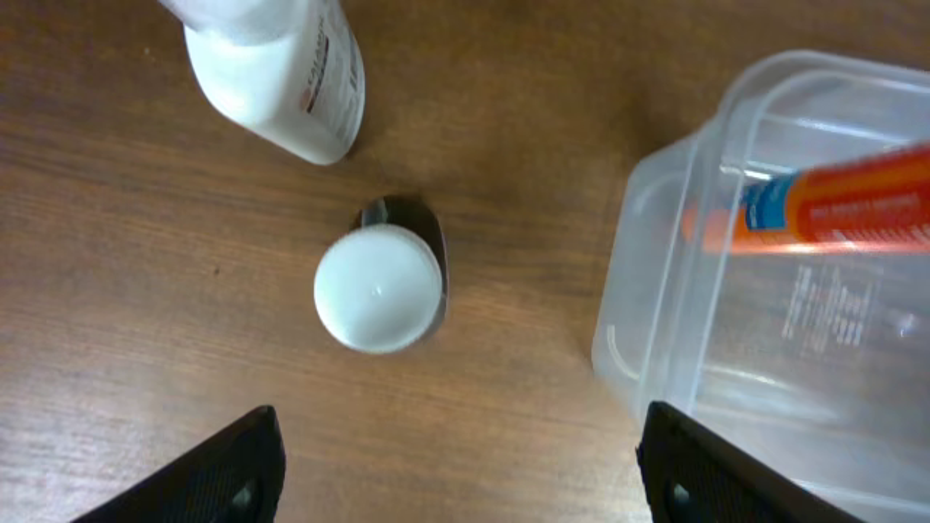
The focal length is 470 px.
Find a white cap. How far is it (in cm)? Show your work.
Location: (379, 275)
Edge pixels: (322, 317), (436, 260)
Size in pixels = √((436 - 322)² + (317 - 260)²) = 127 px
Real size ≈ 3.0 cm
Depth = focal length · real size / size in pixels = 470 · 3.0 / 127 = 11.1 cm
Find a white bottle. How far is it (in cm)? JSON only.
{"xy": [272, 48], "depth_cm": 11.8}
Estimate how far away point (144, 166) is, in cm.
21.6
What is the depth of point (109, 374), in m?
0.22
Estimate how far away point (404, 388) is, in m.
0.23
